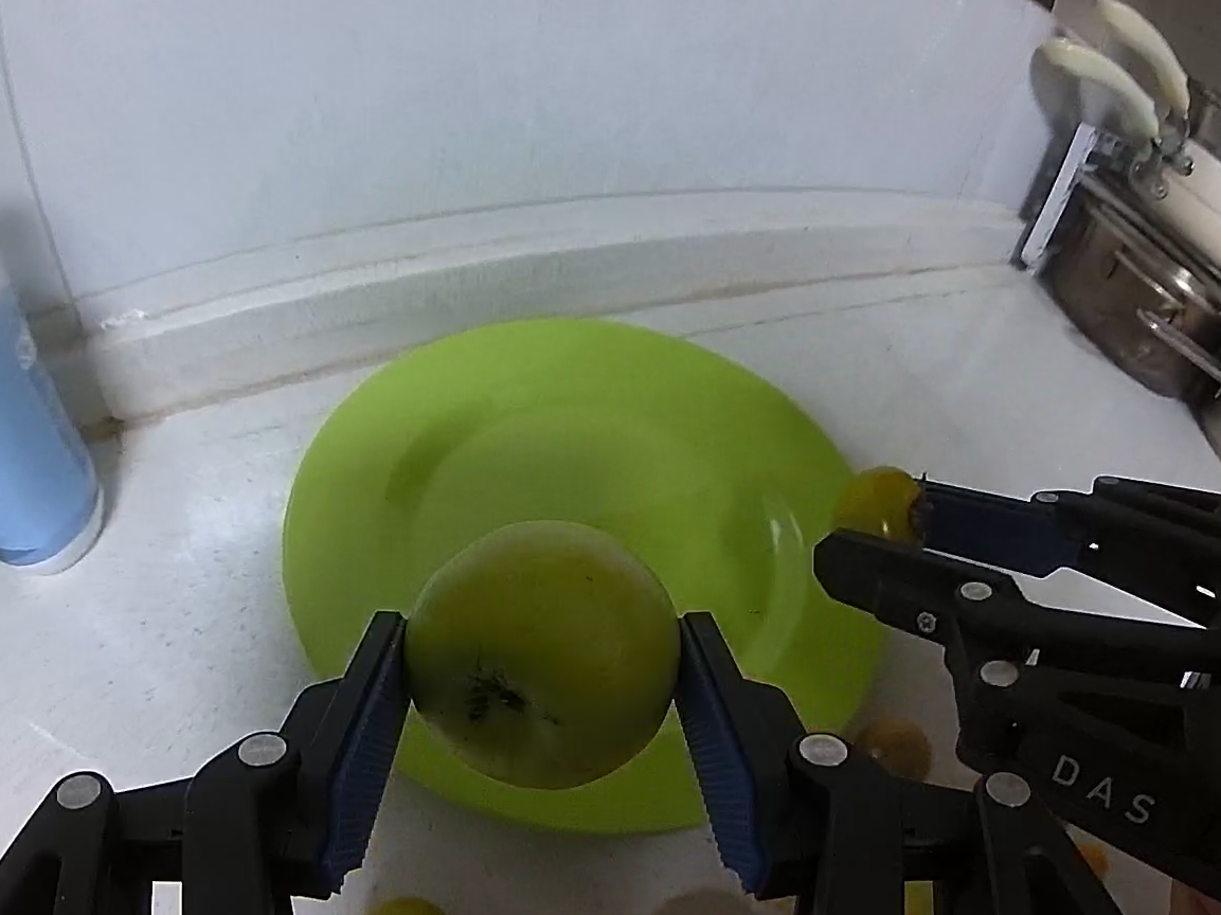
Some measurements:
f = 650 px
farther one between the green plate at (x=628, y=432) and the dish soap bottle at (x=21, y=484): the green plate
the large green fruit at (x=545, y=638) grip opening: 1.8 in
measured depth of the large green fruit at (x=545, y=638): 3.8 in
